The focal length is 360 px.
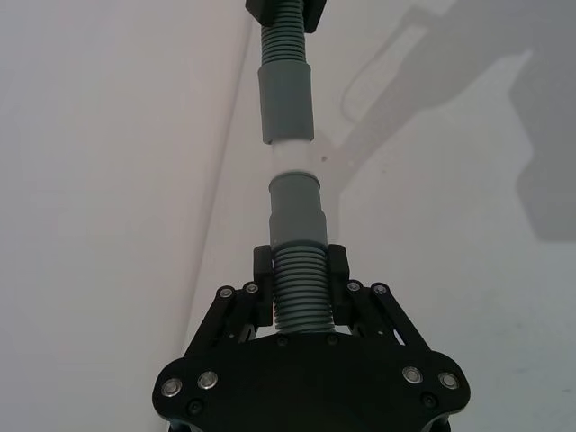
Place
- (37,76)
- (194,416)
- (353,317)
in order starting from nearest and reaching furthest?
(194,416)
(353,317)
(37,76)

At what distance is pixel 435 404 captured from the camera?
3.76 inches

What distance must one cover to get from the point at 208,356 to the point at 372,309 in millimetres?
64

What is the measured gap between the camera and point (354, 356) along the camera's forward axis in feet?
0.35

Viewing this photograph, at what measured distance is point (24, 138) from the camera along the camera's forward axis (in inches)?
11.93

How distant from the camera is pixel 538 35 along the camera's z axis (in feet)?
0.65

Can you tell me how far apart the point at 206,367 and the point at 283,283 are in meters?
0.05

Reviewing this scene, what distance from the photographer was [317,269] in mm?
149

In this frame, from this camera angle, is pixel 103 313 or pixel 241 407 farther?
pixel 103 313

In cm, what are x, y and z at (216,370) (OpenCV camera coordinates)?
(-2.1, 4.5, 10.4)

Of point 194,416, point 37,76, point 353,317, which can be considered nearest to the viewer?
point 194,416

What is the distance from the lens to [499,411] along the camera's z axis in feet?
0.46

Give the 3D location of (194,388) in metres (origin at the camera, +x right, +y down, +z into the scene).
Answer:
(-0.026, 0.048, 0.099)

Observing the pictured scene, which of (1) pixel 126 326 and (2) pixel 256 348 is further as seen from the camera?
(1) pixel 126 326

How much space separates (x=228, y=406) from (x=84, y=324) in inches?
10.97

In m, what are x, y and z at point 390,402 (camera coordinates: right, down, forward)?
(0.027, 0.049, 0.094)

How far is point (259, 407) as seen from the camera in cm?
9.3

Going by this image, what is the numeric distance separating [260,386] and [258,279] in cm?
5.4

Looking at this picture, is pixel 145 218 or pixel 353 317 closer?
pixel 353 317

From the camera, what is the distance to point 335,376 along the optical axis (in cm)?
10.0

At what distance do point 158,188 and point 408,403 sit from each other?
0.33 metres

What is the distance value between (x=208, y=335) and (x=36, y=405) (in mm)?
263

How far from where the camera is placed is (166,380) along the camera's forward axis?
0.10 meters
